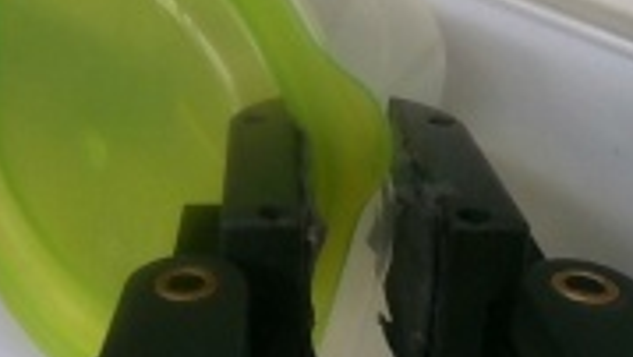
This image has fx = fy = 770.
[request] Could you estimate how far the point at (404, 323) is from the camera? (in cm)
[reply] 8.8
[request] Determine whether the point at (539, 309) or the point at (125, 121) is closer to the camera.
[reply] point at (539, 309)
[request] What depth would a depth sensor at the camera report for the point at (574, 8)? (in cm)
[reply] 18.0
